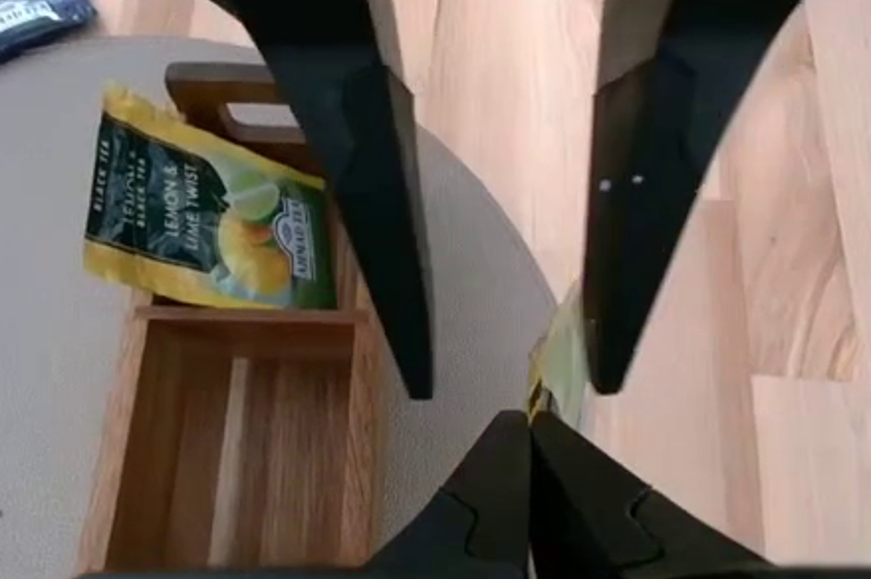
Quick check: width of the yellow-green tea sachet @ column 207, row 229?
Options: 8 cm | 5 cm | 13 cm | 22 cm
8 cm
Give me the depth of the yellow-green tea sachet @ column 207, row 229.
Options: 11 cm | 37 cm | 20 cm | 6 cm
20 cm
